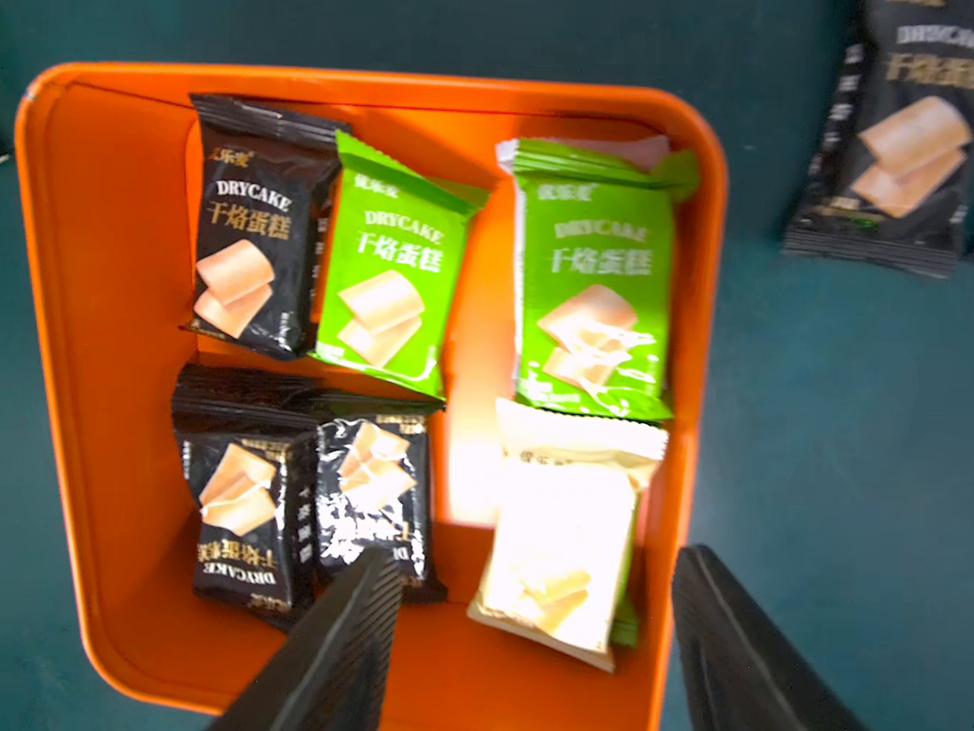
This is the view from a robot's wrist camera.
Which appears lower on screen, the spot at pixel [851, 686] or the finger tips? The spot at pixel [851, 686]
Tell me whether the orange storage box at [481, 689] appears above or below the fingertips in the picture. Below
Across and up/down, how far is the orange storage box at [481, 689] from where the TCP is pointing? 0.7 inches left; 4.2 inches down
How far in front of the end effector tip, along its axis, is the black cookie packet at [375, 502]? 2.9 inches
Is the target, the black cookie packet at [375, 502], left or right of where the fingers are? Left
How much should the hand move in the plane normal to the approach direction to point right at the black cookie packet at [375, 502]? 2.3 inches left; 2.3 inches down
